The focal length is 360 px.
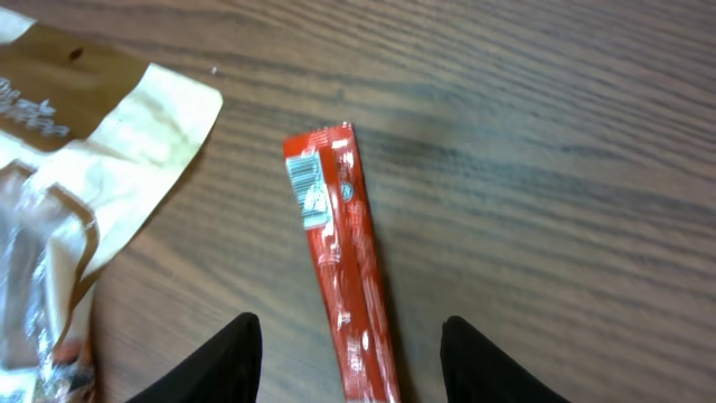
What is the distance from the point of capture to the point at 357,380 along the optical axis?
167 mm

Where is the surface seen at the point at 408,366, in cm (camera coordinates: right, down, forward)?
(2.5, 7.8, 16.8)

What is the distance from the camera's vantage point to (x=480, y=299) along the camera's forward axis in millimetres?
161

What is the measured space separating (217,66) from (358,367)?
0.158 m

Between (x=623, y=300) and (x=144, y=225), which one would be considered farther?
(x=144, y=225)

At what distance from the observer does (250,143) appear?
0.575ft

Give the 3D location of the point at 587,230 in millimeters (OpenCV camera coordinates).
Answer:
(99, 13, 153)

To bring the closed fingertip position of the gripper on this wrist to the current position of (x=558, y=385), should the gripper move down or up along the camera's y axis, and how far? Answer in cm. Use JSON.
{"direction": "down", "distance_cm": 4.7}

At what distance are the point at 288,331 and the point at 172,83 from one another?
136 mm

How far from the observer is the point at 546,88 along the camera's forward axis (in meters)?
0.153

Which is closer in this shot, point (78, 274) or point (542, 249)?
point (542, 249)

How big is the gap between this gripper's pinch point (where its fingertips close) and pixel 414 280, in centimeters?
7.6

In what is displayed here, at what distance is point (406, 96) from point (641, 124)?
0.097m

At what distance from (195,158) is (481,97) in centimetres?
13.9

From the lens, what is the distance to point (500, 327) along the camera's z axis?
6.32 inches

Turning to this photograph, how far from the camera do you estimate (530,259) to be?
0.515 ft

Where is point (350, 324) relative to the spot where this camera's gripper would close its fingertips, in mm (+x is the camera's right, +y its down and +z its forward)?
(-2, 21, 69)

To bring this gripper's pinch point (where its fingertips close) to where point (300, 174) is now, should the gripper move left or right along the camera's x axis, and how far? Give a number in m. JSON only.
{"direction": "left", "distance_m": 0.025}

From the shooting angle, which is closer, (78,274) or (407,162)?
(407,162)

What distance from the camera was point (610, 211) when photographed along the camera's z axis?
0.151 m

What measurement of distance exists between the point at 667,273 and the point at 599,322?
0.034 metres

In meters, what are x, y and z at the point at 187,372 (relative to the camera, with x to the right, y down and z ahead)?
(-0.029, 0.030, 0.063)

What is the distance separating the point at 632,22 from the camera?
0.146 meters

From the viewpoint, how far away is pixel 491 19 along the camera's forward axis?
155 mm

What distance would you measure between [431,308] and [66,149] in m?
0.182
